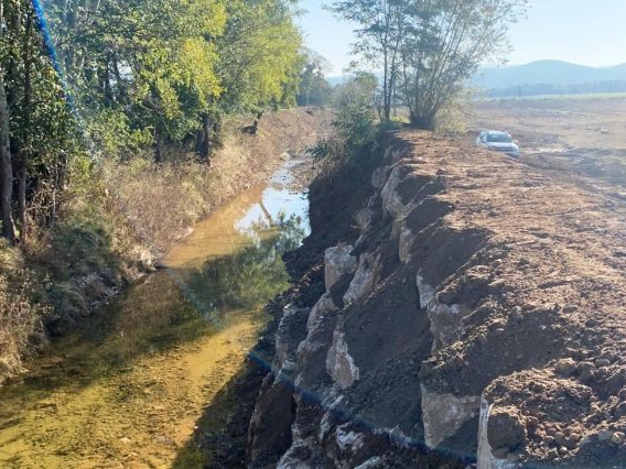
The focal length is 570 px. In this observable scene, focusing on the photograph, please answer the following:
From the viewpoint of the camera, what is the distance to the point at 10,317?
11.4 meters

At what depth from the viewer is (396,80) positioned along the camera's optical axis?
2622 centimetres

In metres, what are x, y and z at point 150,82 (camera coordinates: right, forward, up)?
(-4.54, 16.14, 4.27)

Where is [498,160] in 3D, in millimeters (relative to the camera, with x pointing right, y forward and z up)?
(5473, 16587, 2192)

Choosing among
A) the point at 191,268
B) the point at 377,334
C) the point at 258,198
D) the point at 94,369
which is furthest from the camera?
the point at 258,198

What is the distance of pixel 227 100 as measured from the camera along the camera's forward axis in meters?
27.2

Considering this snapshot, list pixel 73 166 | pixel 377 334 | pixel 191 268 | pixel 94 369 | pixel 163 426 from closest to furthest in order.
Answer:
pixel 377 334
pixel 163 426
pixel 94 369
pixel 73 166
pixel 191 268

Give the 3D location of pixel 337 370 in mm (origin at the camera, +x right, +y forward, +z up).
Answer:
(329, 7516, -1797)

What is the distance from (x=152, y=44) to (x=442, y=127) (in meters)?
16.5

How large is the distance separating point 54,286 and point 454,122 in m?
21.0

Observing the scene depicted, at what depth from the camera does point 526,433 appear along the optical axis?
13.6 feet

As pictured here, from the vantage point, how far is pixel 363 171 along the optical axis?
21.0m

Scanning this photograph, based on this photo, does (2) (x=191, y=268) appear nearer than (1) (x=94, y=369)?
No

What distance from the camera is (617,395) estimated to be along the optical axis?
4.32 m

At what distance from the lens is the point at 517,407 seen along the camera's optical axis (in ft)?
14.3

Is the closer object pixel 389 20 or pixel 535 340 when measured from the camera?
pixel 535 340

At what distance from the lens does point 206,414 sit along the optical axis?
10045 mm

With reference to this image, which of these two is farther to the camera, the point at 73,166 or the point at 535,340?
the point at 73,166

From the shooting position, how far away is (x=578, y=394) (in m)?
4.44

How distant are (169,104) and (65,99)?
4.91m

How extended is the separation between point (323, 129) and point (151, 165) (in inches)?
1338

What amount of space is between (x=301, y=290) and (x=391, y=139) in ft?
28.6

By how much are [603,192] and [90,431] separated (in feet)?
40.8
